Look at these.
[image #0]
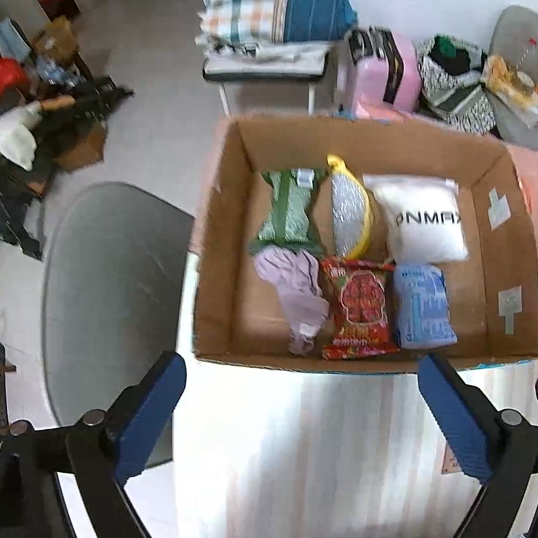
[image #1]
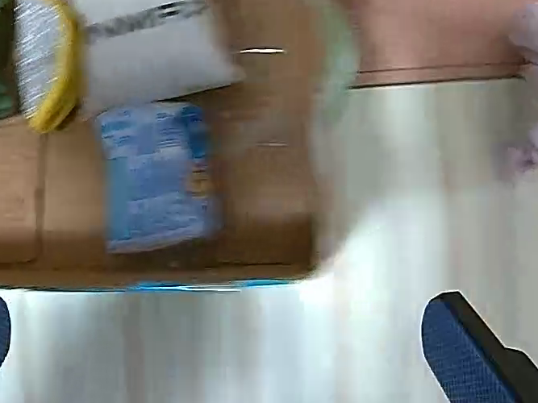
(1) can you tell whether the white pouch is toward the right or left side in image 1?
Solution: Left
